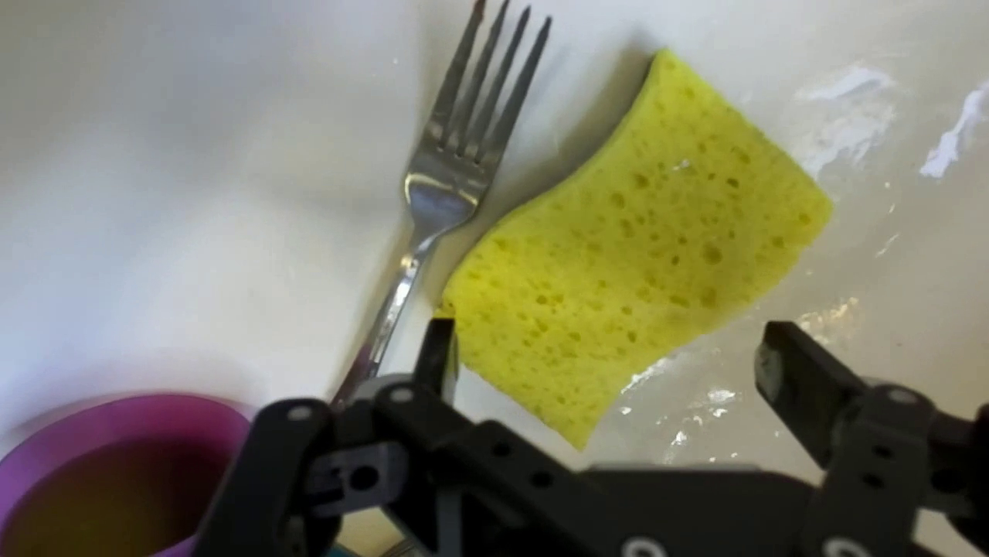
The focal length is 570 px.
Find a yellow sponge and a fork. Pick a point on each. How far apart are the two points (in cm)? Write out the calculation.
Yellow sponge: at (620, 265), depth ≈ 17.6 cm
Fork: at (458, 153), depth ≈ 18.5 cm
Difference in the image plane ≈ 6.3 cm
Depth difference = 18.5 - 17.6 = 0.9 cm
Total distance = √(difference in the image plane² + depth difference²) = √(6.3² + 0.9²) = 6.4 cm
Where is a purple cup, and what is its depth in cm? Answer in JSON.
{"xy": [176, 418], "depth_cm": 21.5}
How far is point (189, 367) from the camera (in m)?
0.21
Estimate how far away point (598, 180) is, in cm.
16.9
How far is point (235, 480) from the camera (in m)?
0.09
